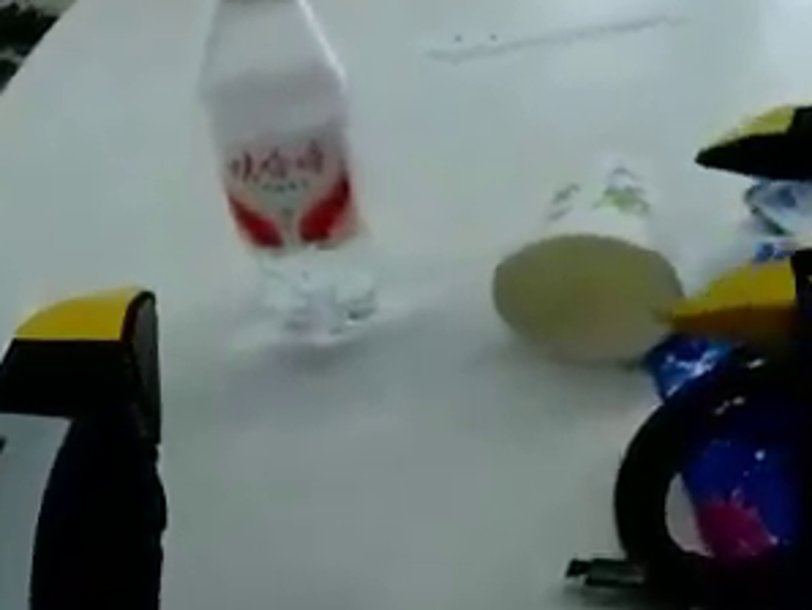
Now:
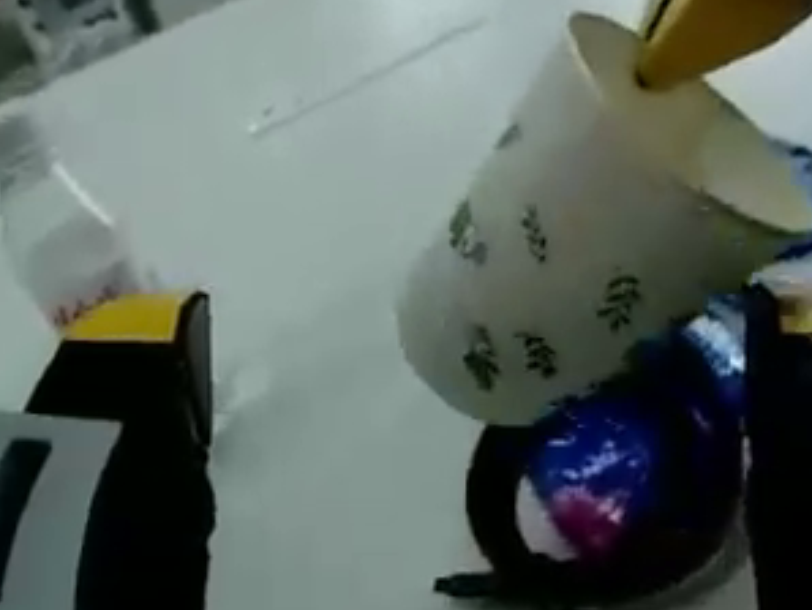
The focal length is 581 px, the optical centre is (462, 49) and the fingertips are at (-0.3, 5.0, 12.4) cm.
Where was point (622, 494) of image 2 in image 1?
[766, 504]
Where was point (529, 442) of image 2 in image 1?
[690, 439]
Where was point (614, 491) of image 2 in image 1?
[760, 500]
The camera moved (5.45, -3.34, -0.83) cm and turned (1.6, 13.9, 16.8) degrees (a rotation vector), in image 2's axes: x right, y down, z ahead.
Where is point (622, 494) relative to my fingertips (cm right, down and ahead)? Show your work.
In image 1: (766, 504)
Lens distortion: too large to triangulate
Depth by eye ≈ 14.6 cm
Right of the camera ≈ 5.4 cm
Down from the camera ≈ 14.9 cm
From the fingertips = (right, down, depth) - fingertips = (5.4, 14.9, 14.6) - (-0.3, 5.0, 12.4) = (5.7, 9.9, 2.2) cm
Between the fingers? no
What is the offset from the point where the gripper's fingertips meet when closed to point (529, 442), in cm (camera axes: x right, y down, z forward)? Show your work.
In image 1: (690, 439)
Lens distortion: too large to triangulate
Depth by eye ≈ 19.1 cm
Right of the camera ≈ 2.7 cm
Down from the camera ≈ 15.6 cm
From the fingertips = (right, down, depth) - fingertips = (2.7, 15.6, 19.1) - (-0.3, 5.0, 12.4) = (3.0, 10.6, 6.7) cm
Between the fingers? no
